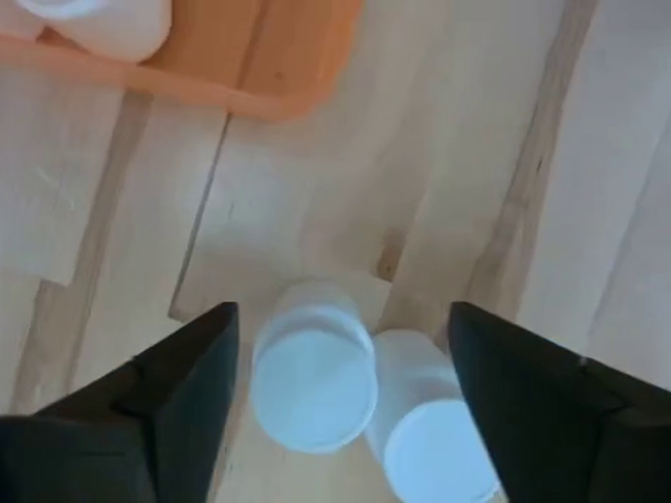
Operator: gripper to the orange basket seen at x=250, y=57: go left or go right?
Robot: Left.
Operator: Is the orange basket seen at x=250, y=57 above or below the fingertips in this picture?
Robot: Above.
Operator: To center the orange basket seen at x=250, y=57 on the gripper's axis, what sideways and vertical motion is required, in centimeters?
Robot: 3.6 centimeters left; 6.4 centimeters up.
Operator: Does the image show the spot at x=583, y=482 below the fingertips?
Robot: Yes.
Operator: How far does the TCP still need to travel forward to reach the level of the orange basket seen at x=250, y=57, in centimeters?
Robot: Approximately 11.0 centimeters.
